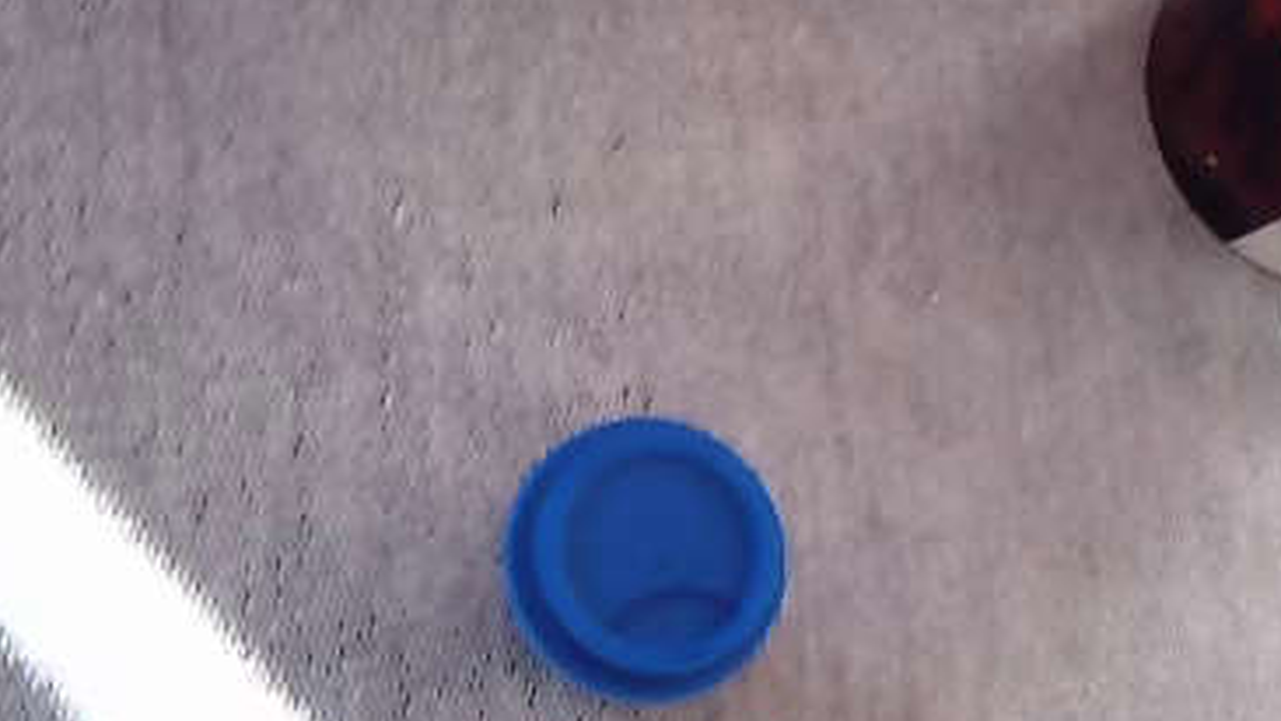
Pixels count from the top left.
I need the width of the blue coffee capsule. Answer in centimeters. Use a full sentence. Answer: The breadth of the blue coffee capsule is about 3.7 cm.
